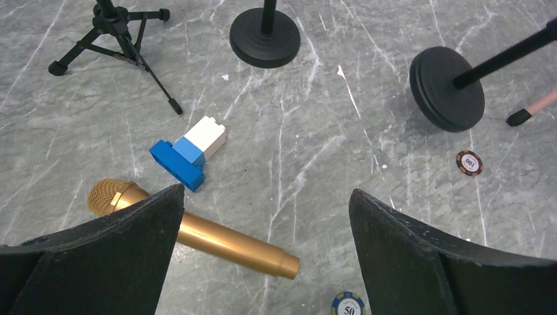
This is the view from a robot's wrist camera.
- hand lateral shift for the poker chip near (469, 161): right: 28.5cm
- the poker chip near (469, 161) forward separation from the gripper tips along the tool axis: 18.0cm
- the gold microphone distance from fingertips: 21.1cm
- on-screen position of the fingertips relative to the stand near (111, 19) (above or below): below
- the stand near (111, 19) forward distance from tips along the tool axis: 24.1cm
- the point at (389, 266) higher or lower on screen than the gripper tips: lower
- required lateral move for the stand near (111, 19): left
